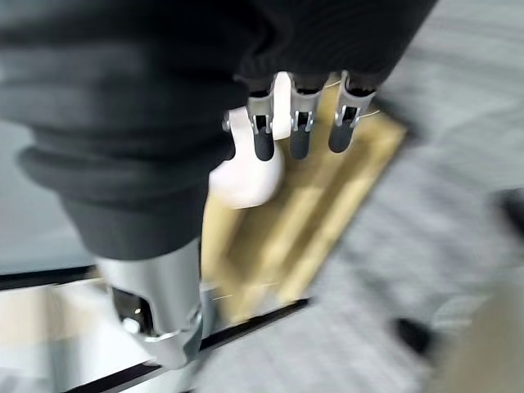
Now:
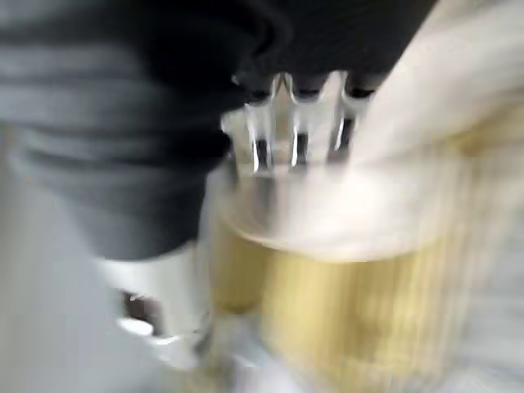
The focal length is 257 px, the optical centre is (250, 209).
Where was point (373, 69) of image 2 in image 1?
on the gripper
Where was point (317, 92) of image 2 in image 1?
on the gripper
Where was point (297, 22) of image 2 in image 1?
on the gripper
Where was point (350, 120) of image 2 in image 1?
on the gripper
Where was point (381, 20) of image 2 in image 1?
on the gripper
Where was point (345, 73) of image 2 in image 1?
on the gripper
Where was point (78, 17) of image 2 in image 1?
on the gripper
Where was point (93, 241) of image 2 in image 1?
on the gripper
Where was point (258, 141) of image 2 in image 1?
on the gripper
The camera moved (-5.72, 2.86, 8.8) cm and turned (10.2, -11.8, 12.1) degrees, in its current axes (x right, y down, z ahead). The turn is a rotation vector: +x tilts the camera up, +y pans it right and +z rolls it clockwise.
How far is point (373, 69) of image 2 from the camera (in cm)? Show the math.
In image 1: it moves with the camera, so can't triangulate
Depth by eye: about 7.8 cm
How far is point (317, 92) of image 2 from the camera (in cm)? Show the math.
In image 1: it moves with the camera, so can't triangulate
Depth by eye: about 12.8 cm
